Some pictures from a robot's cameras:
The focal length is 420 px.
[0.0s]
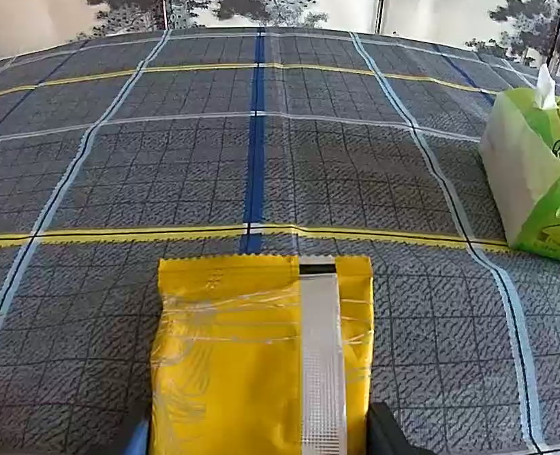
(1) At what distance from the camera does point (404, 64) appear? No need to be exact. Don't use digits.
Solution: Fifteen inches
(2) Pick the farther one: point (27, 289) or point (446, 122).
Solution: Point (446, 122)
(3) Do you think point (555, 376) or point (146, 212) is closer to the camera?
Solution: Point (555, 376)
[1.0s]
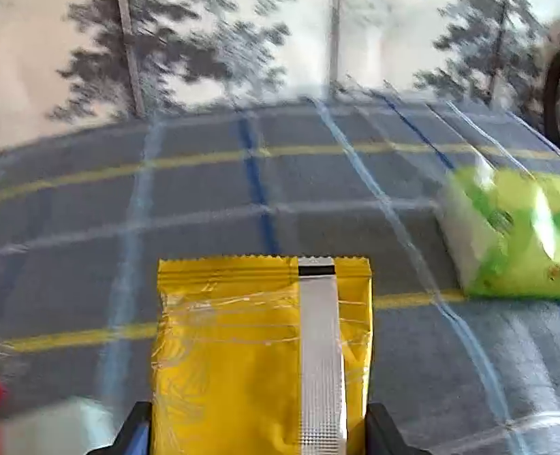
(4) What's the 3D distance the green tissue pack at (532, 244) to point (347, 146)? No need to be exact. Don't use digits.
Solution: Ten inches
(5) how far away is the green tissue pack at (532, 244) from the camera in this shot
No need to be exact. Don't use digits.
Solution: Nine inches
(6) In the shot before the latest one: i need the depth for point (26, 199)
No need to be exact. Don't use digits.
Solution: Eight inches
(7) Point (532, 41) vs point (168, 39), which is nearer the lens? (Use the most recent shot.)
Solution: Point (168, 39)
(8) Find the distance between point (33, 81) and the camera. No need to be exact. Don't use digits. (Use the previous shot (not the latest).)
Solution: Fourteen inches
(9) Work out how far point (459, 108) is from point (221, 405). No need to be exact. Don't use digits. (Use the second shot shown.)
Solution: Twenty-four inches
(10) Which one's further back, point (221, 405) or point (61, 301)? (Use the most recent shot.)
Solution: Point (61, 301)
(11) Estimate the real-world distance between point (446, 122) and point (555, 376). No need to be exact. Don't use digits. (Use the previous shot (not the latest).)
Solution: Eight inches
